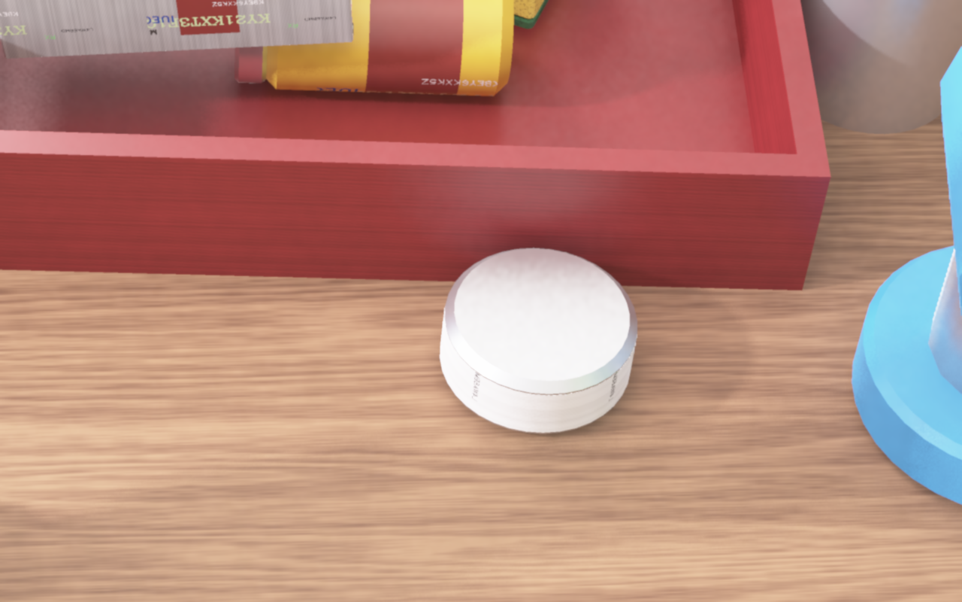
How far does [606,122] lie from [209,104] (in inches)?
7.54

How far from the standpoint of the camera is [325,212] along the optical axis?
1.231 meters

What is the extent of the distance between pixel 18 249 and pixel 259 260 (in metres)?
0.108

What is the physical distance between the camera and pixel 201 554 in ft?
3.785

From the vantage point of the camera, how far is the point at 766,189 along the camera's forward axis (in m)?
1.231

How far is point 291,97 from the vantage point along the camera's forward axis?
1335mm

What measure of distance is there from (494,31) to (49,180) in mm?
227

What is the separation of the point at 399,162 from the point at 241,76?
0.134m

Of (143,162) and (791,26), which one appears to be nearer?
(143,162)

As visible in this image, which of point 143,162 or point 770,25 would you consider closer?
point 143,162

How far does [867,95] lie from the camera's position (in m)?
1.338

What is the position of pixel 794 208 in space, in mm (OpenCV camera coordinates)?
(140, -41, 1241)

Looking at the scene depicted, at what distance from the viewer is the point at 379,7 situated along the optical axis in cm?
129.5

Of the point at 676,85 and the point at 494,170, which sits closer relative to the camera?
the point at 494,170

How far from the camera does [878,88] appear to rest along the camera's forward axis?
4.375 ft

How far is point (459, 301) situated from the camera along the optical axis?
121.3cm

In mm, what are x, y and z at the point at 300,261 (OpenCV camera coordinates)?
(-82, -18, 1254)

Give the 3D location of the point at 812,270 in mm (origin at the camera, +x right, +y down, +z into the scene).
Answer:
(154, -14, 1291)

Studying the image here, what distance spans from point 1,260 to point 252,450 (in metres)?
0.152

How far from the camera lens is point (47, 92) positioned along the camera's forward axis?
4.342 feet

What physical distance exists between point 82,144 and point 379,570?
22.7 cm
